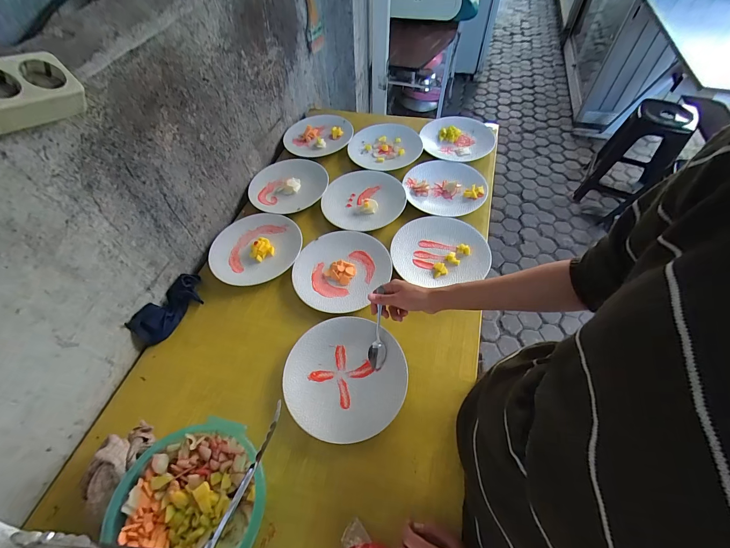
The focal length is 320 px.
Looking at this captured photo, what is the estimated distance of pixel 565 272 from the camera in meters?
0.41

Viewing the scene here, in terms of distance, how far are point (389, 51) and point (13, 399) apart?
1.41 meters

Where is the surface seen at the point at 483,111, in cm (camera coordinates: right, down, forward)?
(87.4, -119.9, 236.2)

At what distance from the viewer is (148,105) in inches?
20.49

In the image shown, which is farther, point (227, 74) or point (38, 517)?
point (227, 74)

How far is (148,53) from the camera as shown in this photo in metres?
0.50

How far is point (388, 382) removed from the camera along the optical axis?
0.54 metres

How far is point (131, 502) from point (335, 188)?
2.212ft

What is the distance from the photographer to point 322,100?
46.01 inches

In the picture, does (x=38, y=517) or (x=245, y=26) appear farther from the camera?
(x=245, y=26)

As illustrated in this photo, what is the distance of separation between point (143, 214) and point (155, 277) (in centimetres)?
12.3

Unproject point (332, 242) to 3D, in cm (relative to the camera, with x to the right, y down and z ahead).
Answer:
(-7.2, -7.0, 71.0)

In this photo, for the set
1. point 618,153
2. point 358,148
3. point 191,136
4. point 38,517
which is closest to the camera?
point 38,517

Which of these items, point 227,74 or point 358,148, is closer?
point 227,74

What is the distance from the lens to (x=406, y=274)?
2.131ft

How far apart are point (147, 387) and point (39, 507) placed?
196 mm

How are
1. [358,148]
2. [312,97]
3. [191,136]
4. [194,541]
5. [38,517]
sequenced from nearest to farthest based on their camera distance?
[194,541], [38,517], [191,136], [358,148], [312,97]

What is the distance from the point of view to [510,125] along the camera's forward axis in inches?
88.85

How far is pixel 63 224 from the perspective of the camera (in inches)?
17.21

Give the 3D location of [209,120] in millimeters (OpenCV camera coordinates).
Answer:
(-320, -314, 656)

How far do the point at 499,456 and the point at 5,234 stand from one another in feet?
2.05

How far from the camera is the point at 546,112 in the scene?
2.34 m

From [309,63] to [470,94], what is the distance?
1.93 m
